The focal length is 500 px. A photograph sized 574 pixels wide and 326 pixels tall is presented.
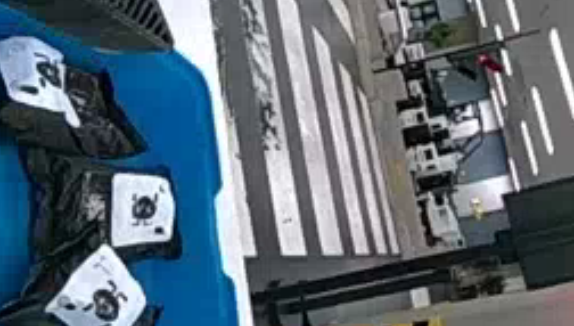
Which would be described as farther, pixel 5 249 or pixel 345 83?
pixel 345 83

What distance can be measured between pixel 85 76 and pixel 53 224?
0.397 ft

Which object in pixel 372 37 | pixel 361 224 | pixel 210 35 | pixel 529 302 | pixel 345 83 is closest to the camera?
pixel 210 35

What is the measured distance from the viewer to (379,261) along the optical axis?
5.170 metres

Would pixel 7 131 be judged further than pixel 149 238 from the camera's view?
No

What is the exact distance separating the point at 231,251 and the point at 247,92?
232.6 centimetres

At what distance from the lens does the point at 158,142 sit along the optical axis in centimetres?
49.1

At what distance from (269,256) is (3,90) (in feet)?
7.699

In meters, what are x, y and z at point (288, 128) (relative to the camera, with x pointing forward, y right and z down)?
(3.404, 0.020, -0.229)

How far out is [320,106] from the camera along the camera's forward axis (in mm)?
4353

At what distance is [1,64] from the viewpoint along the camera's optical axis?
0.348m

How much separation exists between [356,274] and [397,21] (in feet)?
23.602

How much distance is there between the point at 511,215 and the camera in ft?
5.191

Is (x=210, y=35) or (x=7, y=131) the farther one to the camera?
(x=210, y=35)

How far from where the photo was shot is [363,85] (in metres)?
6.968

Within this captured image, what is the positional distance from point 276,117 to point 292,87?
570 millimetres

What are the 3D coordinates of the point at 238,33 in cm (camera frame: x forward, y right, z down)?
(297.4, -27.0, -75.1)

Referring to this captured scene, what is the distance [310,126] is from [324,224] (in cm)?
79.9

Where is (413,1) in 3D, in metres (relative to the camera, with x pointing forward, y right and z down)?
(8.256, 2.143, -2.728)

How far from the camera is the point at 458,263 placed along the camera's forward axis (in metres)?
1.560

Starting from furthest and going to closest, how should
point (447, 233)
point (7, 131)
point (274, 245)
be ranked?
1. point (447, 233)
2. point (274, 245)
3. point (7, 131)

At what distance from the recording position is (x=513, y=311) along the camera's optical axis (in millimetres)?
2115

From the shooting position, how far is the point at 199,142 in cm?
48.9
